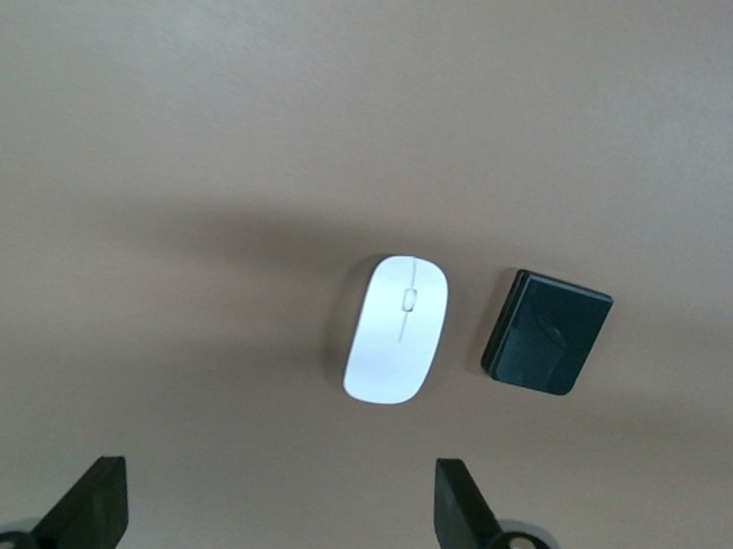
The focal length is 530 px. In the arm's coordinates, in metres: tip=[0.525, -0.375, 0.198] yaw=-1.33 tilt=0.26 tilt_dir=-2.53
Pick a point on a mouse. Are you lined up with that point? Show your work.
Mouse: at (397, 329)
Going straight down, the gripper lands at: (269, 266)
Gap right in the image ≈ 0.087 m
Gap up in the image ≈ -0.045 m
Image right, in the arm's axes = (cos(yaw), sin(yaw)) = (cos(-1.33), sin(-1.33)) = (0.238, -0.971)
Image up, in the arm's axes = (-sin(yaw), cos(yaw)) = (0.971, 0.238)
Move = gap right · image right + gap up · image up = 0.087 · (0.238, -0.971) + (-0.045) · (0.971, 0.238) = (-0.023, -0.095) m
Goal = tip + move = (0.525, -0.375) + (-0.023, -0.095) = (0.502, -0.470) m
Distance to move = √((-0.023)² + (-0.095)²) = 0.098 m
Lined up (within 0.02 m)? 0.098 ≥ 0.02, so no
